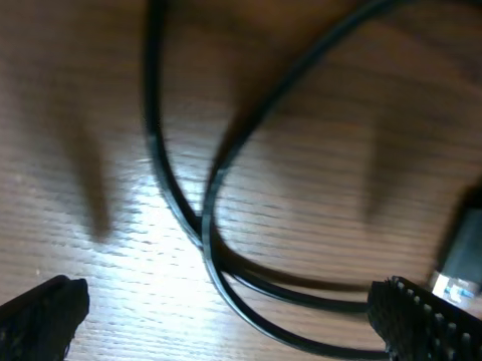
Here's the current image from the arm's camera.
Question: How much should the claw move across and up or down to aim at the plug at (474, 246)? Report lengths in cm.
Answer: The lateral and vertical move bringing the gripper in line with the plug at (474, 246) is 8.5 cm to the right and 0.3 cm up.

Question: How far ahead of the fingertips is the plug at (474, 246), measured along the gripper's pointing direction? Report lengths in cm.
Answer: In the gripper's forward direction, the gap from the tips to the plug at (474, 246) measures 2.0 cm.

